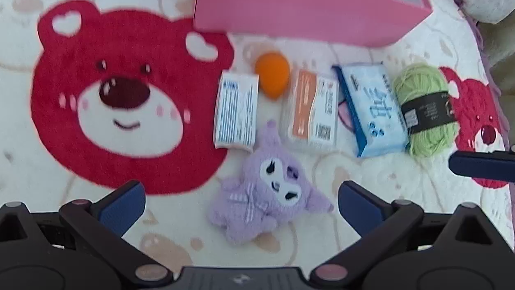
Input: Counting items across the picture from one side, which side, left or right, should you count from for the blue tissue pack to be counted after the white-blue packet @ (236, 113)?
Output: Left.
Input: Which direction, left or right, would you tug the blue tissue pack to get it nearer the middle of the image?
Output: Left.
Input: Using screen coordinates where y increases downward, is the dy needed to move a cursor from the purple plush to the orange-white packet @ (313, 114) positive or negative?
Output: Negative.
